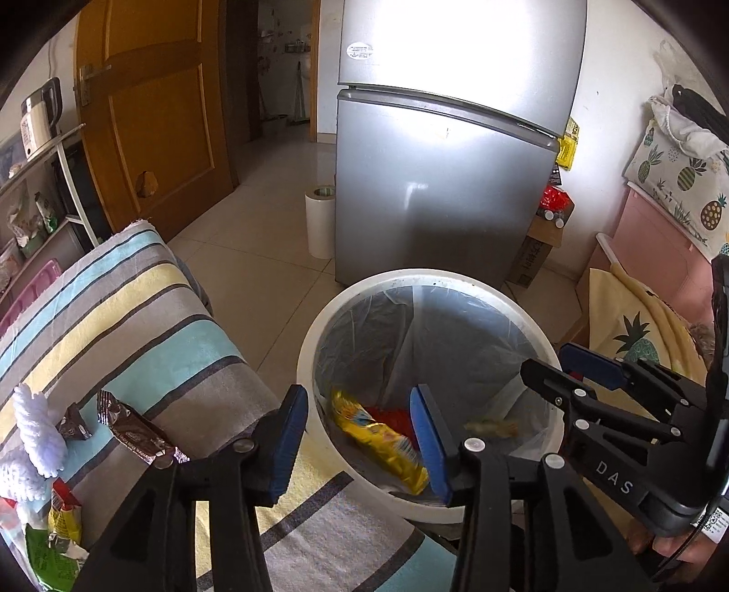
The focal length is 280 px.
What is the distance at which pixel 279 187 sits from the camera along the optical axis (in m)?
1.44

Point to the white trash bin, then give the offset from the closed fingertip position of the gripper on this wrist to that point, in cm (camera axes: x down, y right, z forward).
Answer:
[410,279], offset (-7.6, 5.2, 15.8)

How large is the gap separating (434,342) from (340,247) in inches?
20.50

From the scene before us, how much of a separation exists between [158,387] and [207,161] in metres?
1.45

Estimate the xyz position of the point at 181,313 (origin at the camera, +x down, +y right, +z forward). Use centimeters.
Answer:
(-0.4, -14.1, 18.7)

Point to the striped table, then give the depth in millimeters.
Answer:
(137,319), 179 millimeters

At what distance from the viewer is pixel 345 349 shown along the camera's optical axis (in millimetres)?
294

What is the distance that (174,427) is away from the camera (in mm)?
130

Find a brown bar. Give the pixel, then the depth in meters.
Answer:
[137, 433], 0.113 meters

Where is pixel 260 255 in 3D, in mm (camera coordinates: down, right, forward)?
(-245, -392, 1023)

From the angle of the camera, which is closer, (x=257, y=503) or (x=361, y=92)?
(x=257, y=503)

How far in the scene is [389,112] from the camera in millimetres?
451

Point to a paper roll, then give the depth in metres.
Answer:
[320,221], 0.892 metres

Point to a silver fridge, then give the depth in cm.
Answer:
[447,182], 52.4 cm

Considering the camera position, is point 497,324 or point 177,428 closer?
point 177,428

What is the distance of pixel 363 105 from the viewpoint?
45.7 centimetres

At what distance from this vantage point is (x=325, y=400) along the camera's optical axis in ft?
0.79

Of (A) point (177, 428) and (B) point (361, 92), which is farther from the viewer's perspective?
(B) point (361, 92)

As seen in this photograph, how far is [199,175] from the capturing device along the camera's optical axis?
43.54 inches

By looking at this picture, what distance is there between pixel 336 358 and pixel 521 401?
201mm

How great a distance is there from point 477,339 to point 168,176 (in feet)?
4.48

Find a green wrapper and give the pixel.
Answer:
(50,547)

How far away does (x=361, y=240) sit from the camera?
2.381 ft
